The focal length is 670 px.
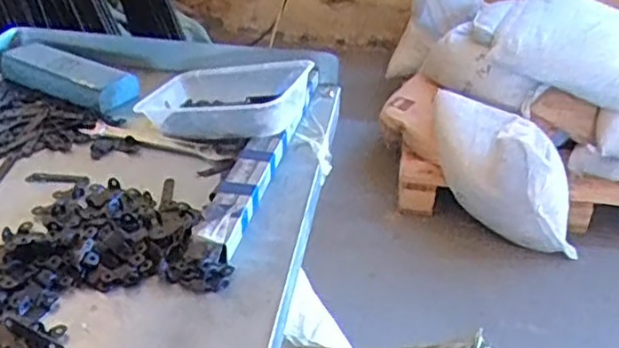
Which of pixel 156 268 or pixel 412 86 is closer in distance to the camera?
pixel 156 268

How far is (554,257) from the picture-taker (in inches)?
75.94

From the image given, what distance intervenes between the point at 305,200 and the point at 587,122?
1.860 meters

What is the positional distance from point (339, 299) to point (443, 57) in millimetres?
908

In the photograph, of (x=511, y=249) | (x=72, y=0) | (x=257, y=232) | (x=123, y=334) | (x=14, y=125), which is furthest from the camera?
(x=511, y=249)

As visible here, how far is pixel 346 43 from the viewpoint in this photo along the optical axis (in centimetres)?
276.3

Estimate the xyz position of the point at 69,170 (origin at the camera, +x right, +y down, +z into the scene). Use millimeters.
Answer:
(-217, -4, 604)

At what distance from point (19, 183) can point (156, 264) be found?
18.0 centimetres

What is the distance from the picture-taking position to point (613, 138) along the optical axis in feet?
7.061

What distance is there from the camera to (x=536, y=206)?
188.9cm

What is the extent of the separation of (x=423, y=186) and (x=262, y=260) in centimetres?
158.0

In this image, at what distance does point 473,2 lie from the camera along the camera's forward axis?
91.52 inches

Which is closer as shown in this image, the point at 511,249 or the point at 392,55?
the point at 511,249

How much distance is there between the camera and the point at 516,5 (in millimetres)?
2310

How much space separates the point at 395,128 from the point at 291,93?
1526mm

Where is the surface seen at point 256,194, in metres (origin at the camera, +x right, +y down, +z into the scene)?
(-0.045, 0.017, 0.559)

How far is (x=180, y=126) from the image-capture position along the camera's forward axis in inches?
25.43

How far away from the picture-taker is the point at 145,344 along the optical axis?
0.434 metres

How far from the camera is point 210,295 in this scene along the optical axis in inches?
18.65

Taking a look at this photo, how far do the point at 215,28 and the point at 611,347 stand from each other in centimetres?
196.4

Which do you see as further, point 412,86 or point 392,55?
point 392,55

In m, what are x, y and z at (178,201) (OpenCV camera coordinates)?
(-0.110, 0.023, 0.564)

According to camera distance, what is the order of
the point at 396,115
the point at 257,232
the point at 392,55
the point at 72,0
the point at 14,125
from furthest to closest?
the point at 392,55 > the point at 396,115 > the point at 72,0 > the point at 14,125 > the point at 257,232
